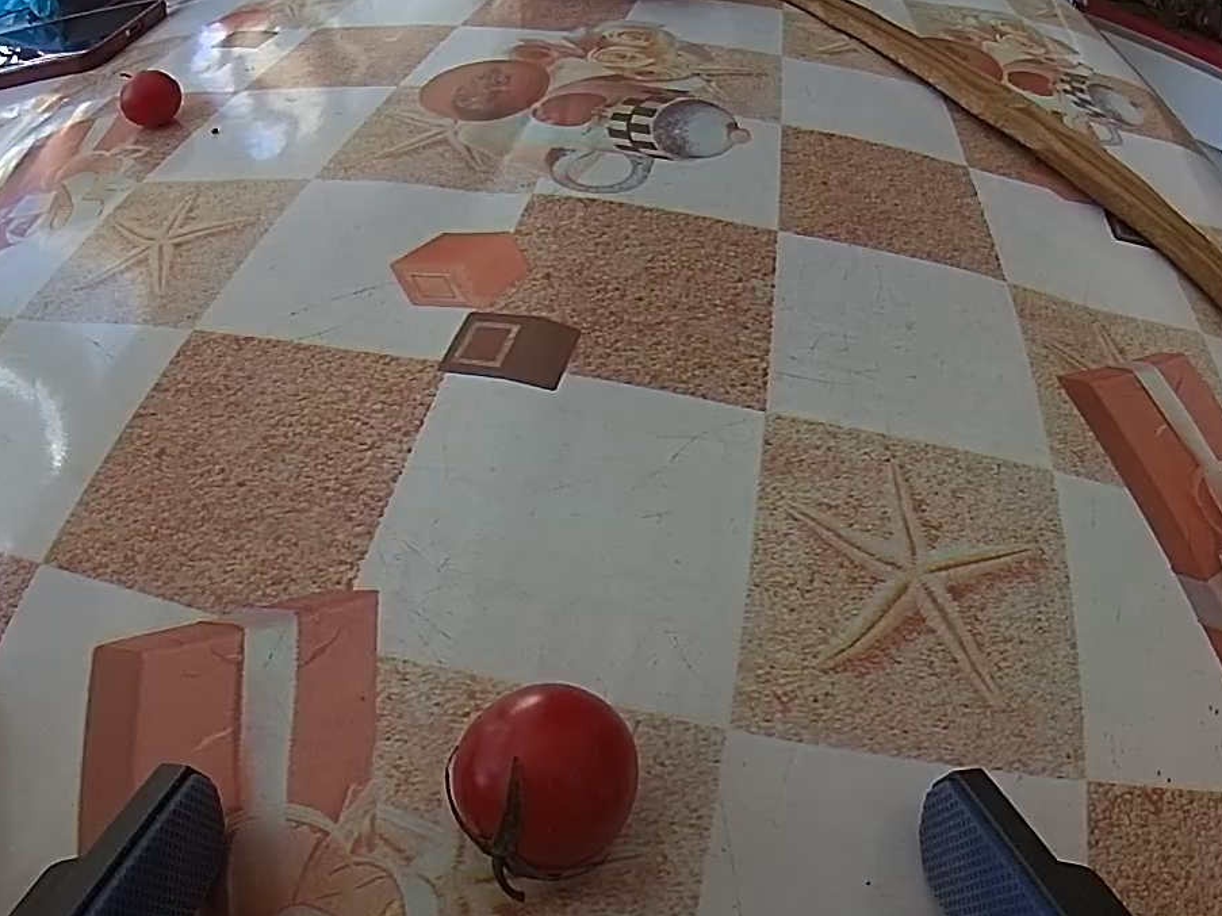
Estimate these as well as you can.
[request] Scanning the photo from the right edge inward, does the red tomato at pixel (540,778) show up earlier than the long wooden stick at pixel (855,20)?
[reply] no
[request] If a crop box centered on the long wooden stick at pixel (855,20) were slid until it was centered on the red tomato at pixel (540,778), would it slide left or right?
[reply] left
